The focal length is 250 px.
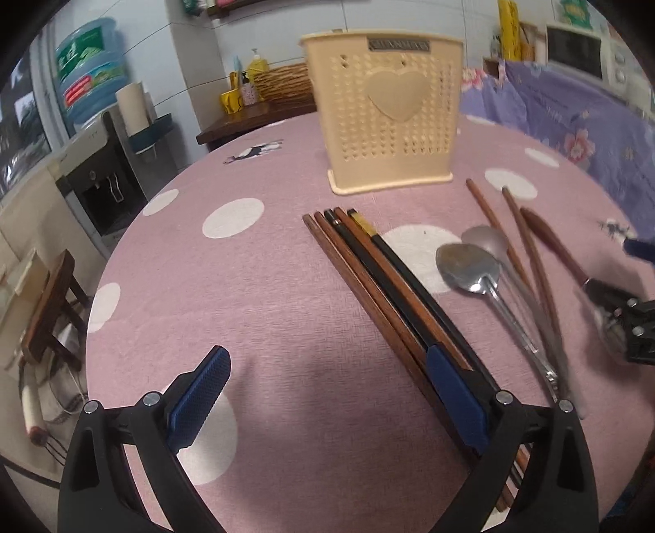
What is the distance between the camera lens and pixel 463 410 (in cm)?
7.0

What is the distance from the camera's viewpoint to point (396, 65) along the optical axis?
0.144 meters

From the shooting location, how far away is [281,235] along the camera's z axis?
0.700 feet

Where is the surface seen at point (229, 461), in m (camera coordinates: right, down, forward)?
(-0.052, 0.099, 0.099)

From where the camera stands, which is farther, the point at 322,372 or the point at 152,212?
the point at 152,212

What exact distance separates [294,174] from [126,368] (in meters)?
0.276

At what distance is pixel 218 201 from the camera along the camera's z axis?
281 mm

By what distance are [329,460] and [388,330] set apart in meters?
0.077

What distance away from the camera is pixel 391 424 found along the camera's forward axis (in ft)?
0.343

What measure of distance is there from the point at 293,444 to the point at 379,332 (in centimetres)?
7.8

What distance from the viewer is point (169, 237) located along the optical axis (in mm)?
249

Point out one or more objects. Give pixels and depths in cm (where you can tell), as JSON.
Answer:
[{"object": "pink dotted table", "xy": [246, 287], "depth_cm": 17.8}, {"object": "wooden stool", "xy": [49, 304]}, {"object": "water dispenser", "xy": [94, 123]}, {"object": "cream perforated utensil holder", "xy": [387, 111], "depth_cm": 17.7}]

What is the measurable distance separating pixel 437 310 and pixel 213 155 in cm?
49.2

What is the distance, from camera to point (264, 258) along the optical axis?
196 mm

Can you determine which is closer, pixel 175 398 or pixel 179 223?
pixel 175 398

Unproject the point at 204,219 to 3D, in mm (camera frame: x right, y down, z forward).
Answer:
(-140, -63, 257)

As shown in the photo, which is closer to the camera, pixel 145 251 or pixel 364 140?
pixel 364 140

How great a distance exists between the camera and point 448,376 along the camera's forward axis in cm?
8.6
